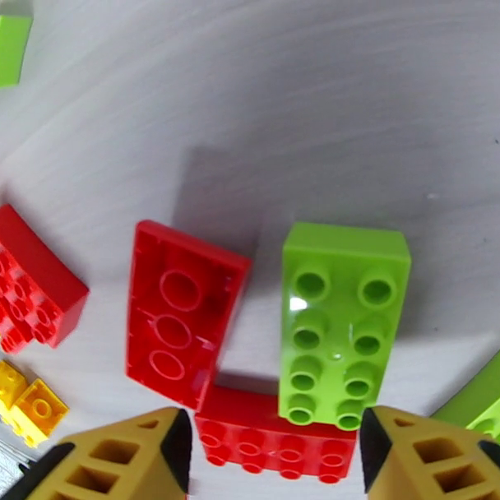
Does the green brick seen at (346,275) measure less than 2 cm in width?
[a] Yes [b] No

b

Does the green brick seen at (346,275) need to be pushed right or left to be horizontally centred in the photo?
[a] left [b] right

a

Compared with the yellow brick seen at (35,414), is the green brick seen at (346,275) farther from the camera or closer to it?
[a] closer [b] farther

a

